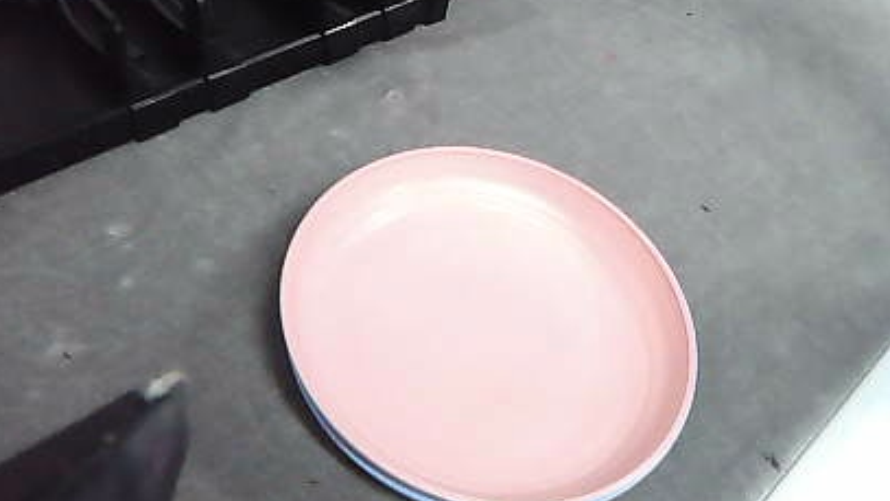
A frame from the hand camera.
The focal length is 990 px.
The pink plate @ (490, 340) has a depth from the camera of 0.489 meters.
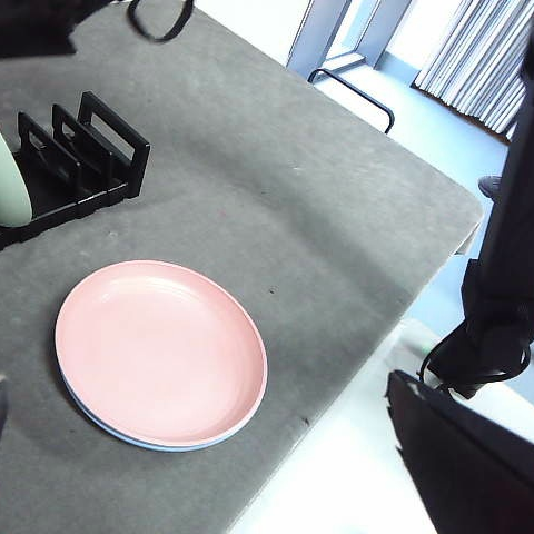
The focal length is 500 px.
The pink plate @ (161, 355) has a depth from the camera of 0.491 meters.
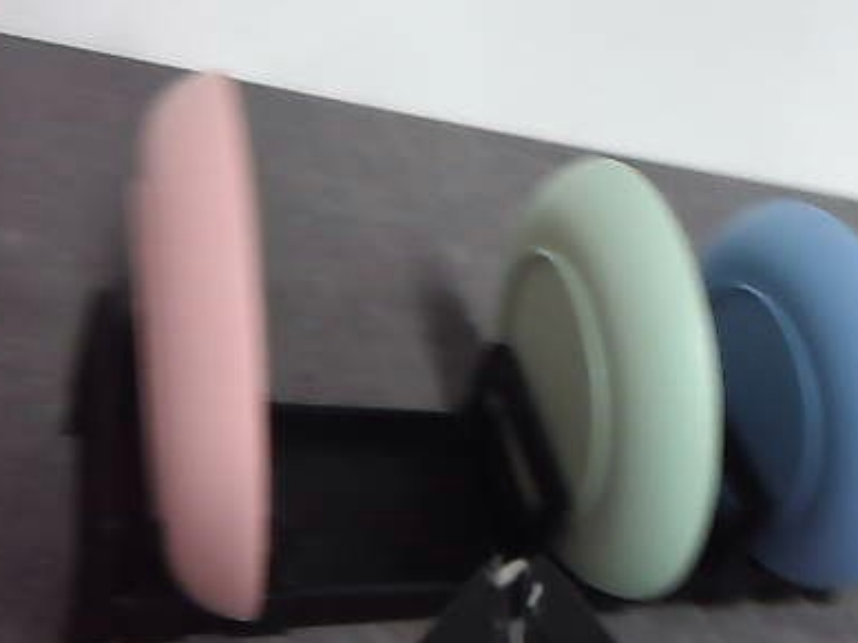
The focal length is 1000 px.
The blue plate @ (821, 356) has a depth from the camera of 0.430 meters.
